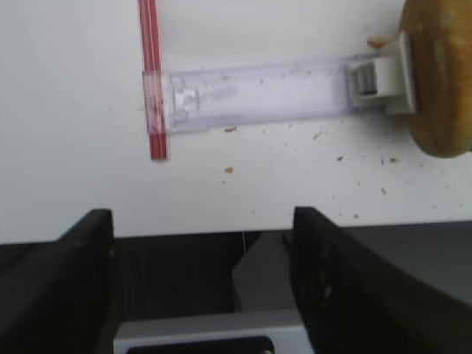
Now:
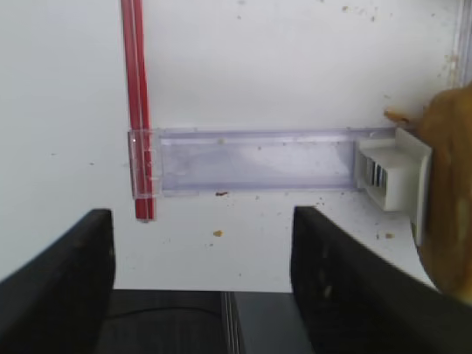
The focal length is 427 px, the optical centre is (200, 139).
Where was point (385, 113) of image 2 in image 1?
[368, 42]
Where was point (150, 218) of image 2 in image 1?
[164, 157]
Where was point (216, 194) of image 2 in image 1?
[225, 130]
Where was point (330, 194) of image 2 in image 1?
[331, 122]
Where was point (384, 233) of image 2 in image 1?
[388, 158]
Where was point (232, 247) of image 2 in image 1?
[243, 184]
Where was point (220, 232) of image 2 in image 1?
[231, 169]
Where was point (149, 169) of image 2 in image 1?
[162, 108]
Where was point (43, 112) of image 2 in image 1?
[67, 61]
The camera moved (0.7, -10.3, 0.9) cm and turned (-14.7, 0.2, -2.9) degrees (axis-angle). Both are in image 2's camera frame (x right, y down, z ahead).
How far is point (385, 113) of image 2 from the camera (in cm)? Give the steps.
In image 1: (368, 42)
Lens distortion: small
Corrected for the turn = (368, 42) rotated by (14.7, -0.2, 2.9) degrees = (390, -73)
Disparity in y = -73 - 113 = -186 px
Pixels from centre = -73 - 139 = -212 px
Depth = (focal length * move down - pixels from centre * move ahead) / disparity = (427 * (-10.3) - (-212) * 0.9) / (-186) = (-4398.1 - (-190.8)) / (-186) = -4207.3 / (-186) = 22.6 cm
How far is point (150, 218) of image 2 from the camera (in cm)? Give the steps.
In image 1: (164, 157)
Lens distortion: small
Corrected for the turn = (164, 157) rotated by (14.7, -0.2, 2.9) degrees = (164, 44)
Disparity in y = 44 - 218 = -174 px
Pixels from centre = 44 - 139 = -95 px
Depth = (focal length * move down - pixels from centre * move ahead) / disparity = (427 * (-10.3) - (-95) * 0.9) / (-174) = (-4398.1 - (-85.5)) / (-174) = -4312.6 / (-174) = 24.8 cm
